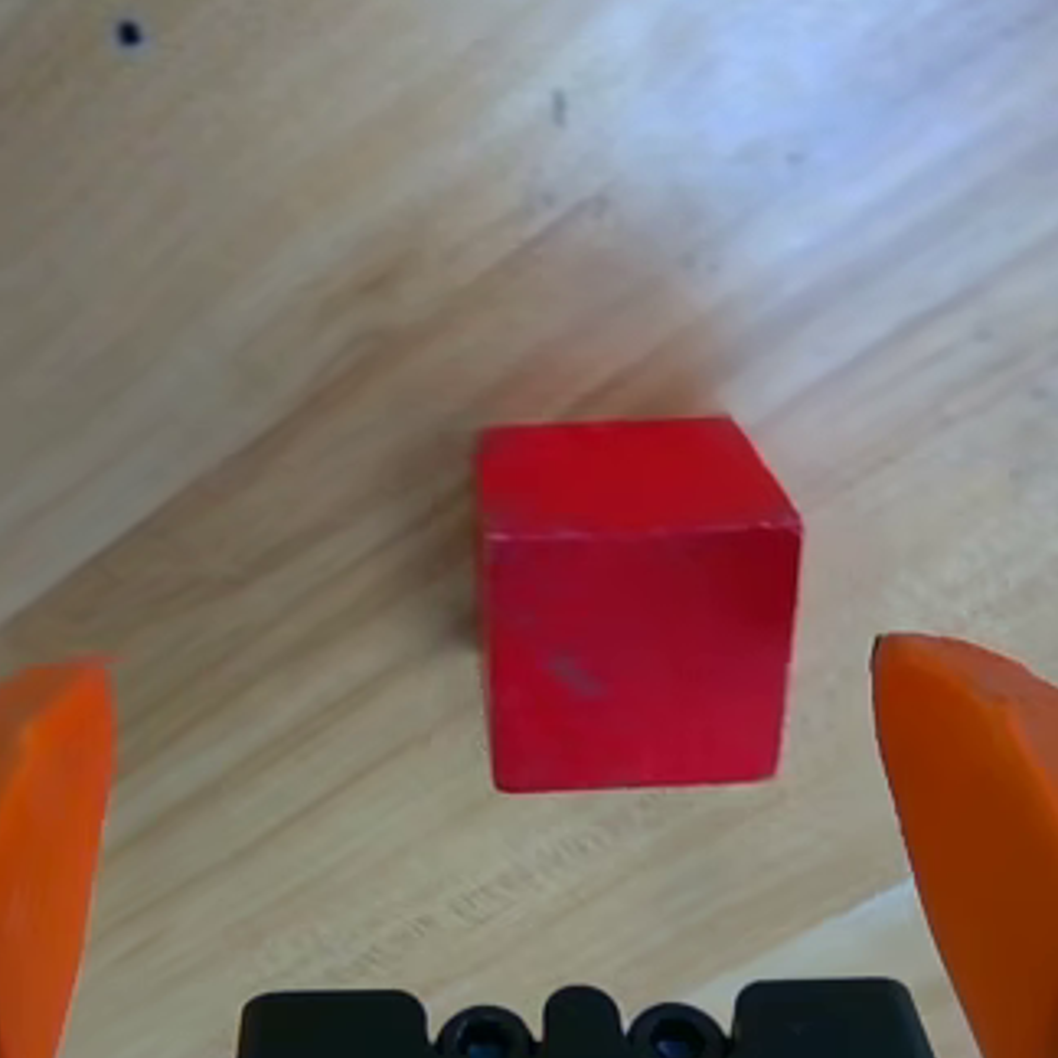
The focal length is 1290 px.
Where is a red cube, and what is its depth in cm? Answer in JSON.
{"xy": [638, 602], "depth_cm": 16.6}
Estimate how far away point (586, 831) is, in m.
0.235
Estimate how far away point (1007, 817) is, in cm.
10.8
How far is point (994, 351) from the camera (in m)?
0.192
